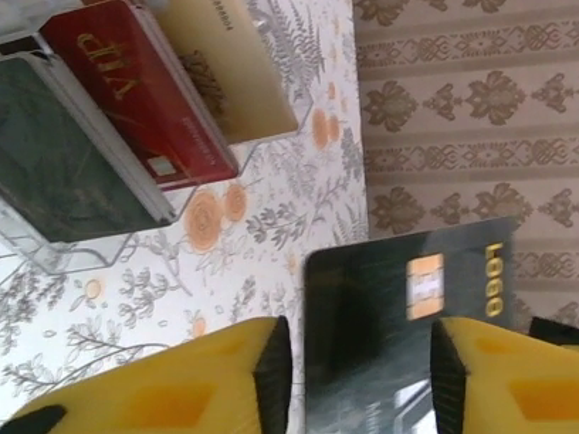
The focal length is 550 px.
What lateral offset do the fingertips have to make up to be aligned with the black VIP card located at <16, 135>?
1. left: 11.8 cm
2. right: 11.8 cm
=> 1
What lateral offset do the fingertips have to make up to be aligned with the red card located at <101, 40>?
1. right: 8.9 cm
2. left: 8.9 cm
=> 2
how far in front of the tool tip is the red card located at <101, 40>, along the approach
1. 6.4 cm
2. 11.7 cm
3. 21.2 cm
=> 2
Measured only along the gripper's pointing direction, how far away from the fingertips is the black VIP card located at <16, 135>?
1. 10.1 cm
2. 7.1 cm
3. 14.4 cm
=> 1
